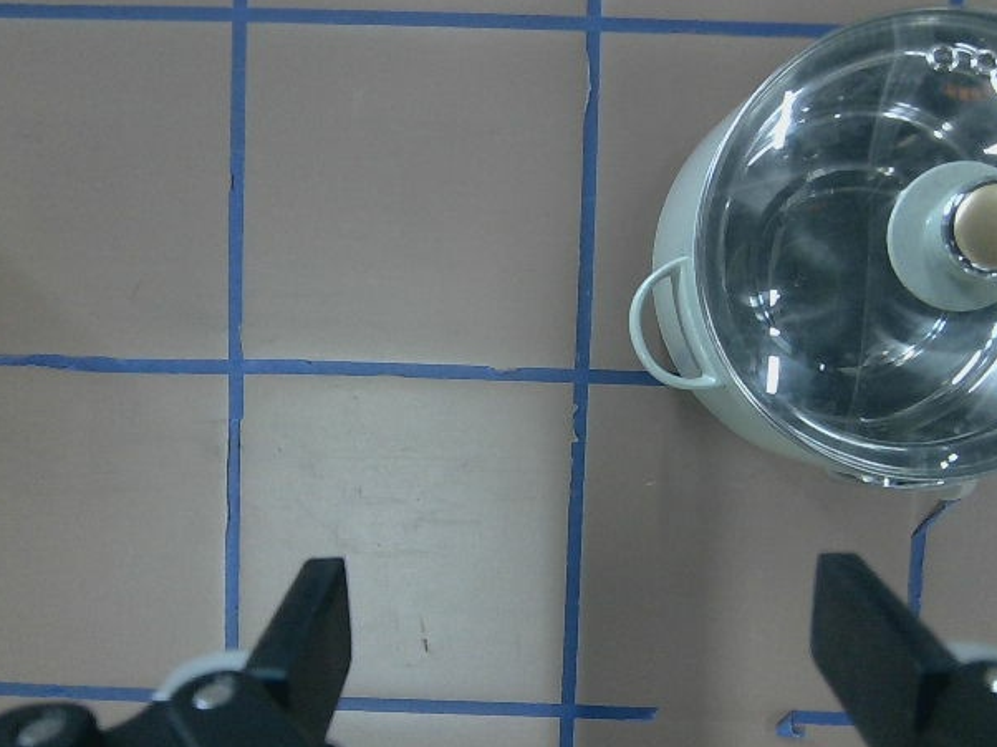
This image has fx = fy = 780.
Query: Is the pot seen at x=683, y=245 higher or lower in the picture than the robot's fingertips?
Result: higher
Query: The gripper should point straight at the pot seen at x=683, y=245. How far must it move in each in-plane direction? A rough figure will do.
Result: 7cm right and 6cm up
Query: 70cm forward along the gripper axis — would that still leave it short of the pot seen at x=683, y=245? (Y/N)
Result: N
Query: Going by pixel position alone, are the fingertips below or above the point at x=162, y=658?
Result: above
